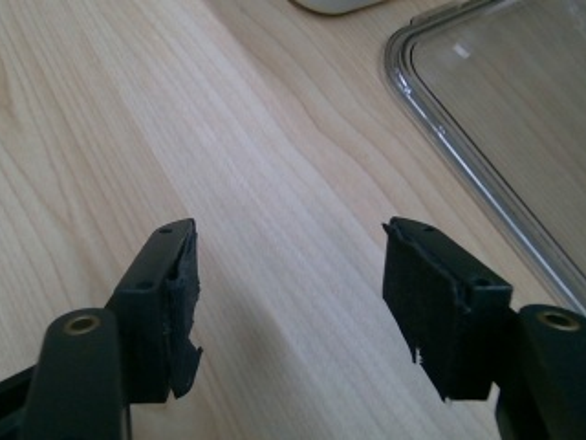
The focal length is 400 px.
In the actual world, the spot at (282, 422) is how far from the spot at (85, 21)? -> 17.5cm
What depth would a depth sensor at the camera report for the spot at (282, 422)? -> 12.9cm
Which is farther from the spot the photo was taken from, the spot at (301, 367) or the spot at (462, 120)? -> the spot at (462, 120)
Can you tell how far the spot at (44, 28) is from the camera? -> 15.4cm
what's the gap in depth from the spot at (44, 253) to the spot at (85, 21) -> 3.7cm
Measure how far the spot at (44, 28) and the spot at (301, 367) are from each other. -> 16.7cm
